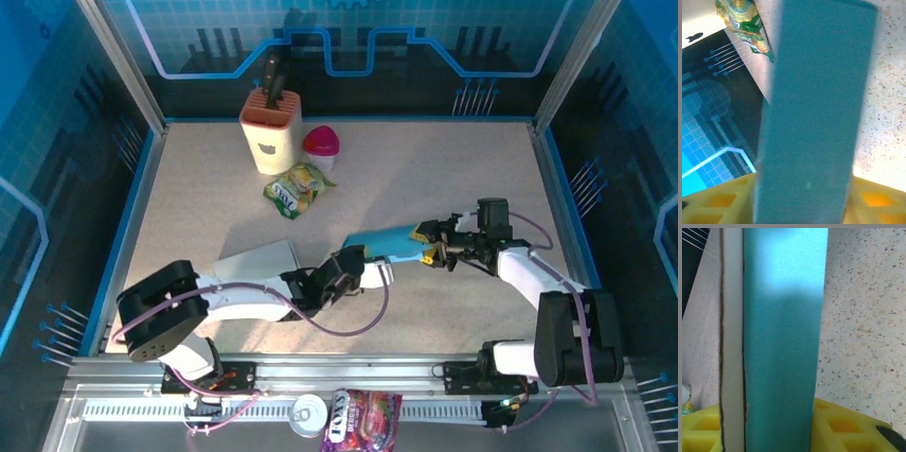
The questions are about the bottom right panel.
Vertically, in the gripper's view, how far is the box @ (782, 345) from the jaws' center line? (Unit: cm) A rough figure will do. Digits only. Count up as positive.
5
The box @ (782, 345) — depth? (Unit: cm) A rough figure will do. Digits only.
5
